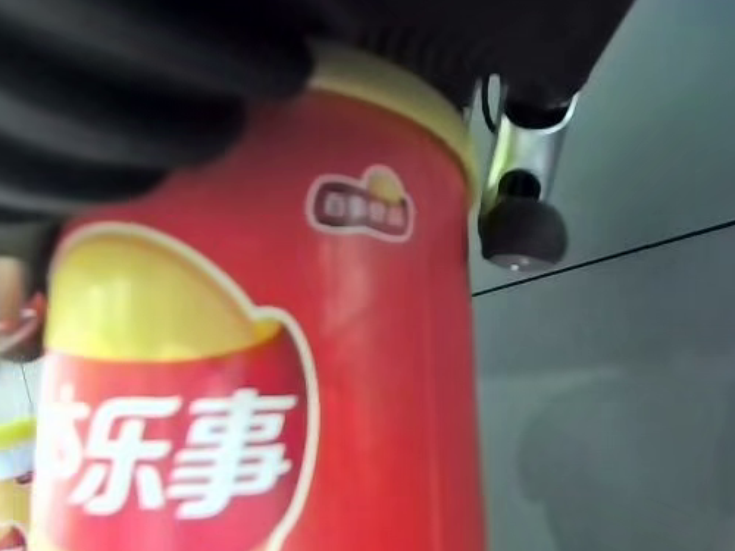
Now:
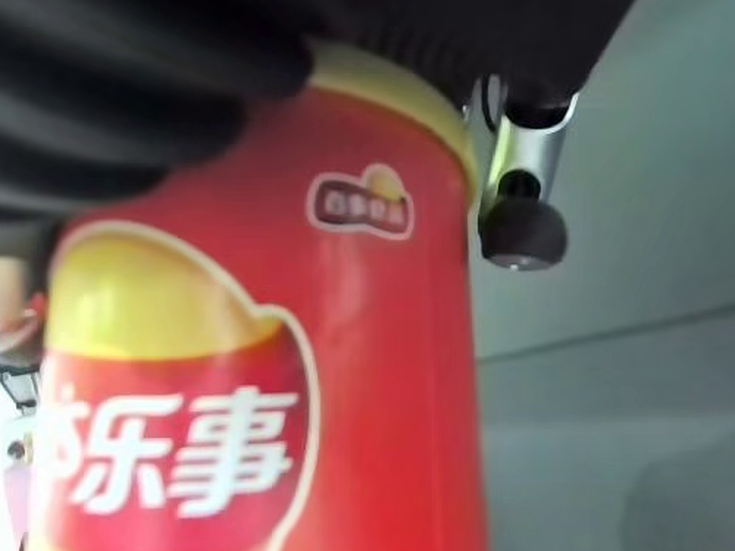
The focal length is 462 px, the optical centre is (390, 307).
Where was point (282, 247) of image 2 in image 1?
moved
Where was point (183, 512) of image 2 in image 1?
moved
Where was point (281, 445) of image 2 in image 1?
moved
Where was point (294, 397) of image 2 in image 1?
moved
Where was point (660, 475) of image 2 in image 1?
[537, 432]
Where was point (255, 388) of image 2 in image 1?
moved
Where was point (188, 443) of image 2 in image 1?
moved
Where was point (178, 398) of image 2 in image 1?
moved
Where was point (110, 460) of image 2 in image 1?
moved
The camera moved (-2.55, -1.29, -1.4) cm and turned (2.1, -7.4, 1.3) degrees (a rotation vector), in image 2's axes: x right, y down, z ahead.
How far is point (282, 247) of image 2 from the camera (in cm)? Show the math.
Match in image 1: it moved, so can't triangulate
Estimated depth ≈ 6.1 cm
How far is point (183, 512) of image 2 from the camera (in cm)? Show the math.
Match in image 1: it moved, so can't triangulate
Estimated depth ≈ 5.6 cm
